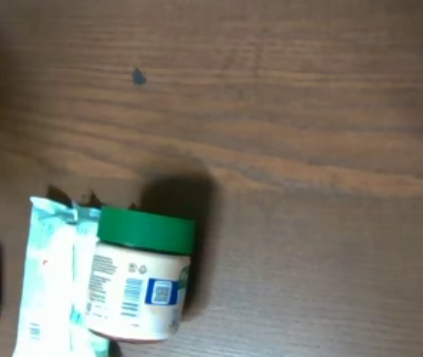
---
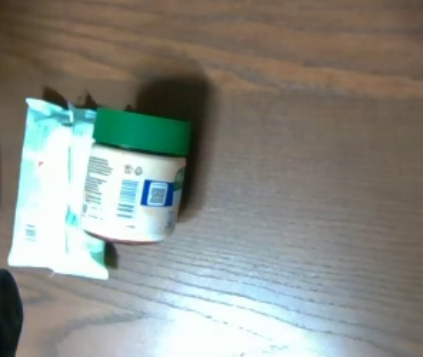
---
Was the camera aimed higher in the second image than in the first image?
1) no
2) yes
1)
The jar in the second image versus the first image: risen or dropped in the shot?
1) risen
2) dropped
1)
